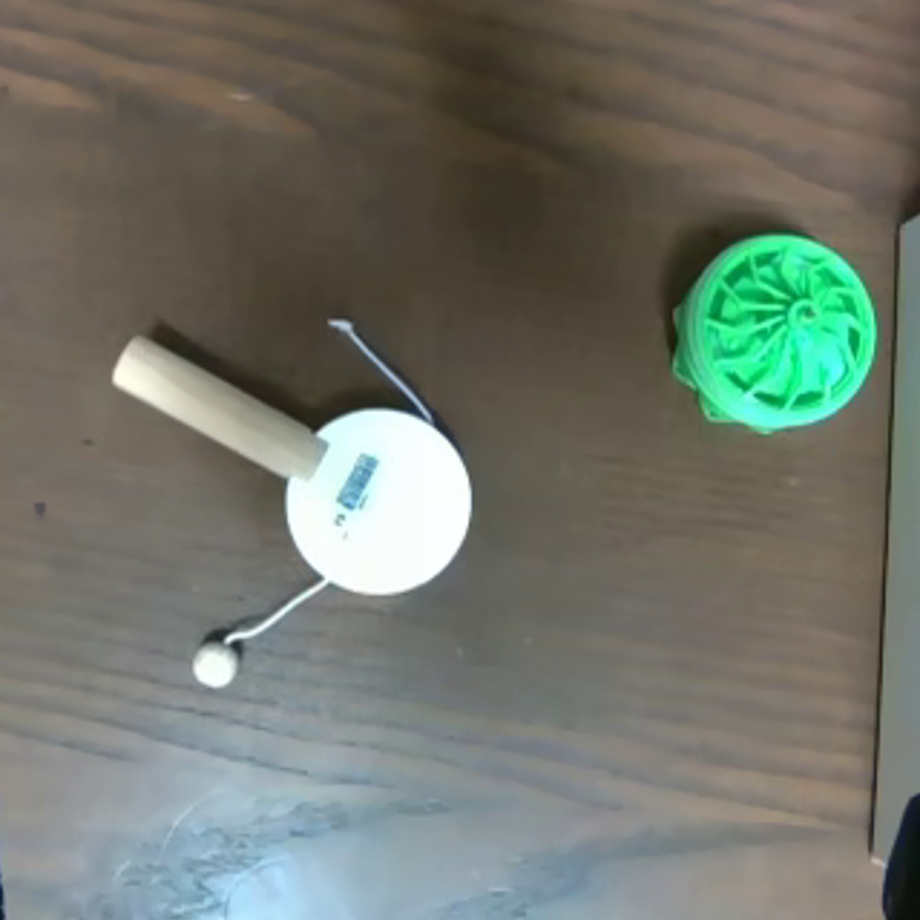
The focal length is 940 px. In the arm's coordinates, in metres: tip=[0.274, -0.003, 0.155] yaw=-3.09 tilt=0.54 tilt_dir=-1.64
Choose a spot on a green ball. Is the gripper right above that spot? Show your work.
Green ball: pixel (783, 329)
Going straight down, the gripper lands at: (380, 679)
Offset right in the picture ~ 0.103 m
Offset up in the picture ~ 0.094 m
Picture right, in the arm's axes = (cos(yaw), sin(yaw)) = (cos(-3.09), sin(-3.09)) = (-0.999, -0.052)
Picture up, in the arm's axes = (-sin(yaw), cos(yaw)) = (0.052, -0.999)
Move = offset right * picture right + offset up * picture up = 0.103 * (-0.999, -0.052) + 0.094 * (0.052, -0.999) = (-0.098, -0.099) m
New position = tip + move = (0.274, -0.003) + (-0.098, -0.099) = (0.176, -0.102) m
Distance to move = sqrt((-0.098)**2 + (-0.099)**2) = 0.139 m
Lined up (within 0.02 m)? 0.139 >= 0.02, so no
